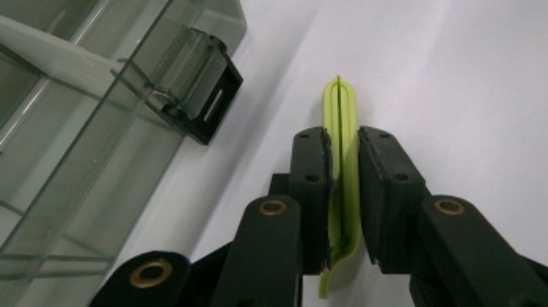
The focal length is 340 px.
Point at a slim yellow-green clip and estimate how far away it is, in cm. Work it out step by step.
Location: (339, 119)
Edges: (339, 262), (342, 80)
Size in pixels = √((342 − 339)² + (262 − 80)²) = 182 px
Actual size ≈ 5.3 cm
Depth = focal length × actual size ÷ size in pixels = 340 × 5.3 ÷ 182 = 9.9 cm
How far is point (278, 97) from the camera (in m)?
0.123
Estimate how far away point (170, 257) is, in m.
0.060
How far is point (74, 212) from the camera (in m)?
0.080
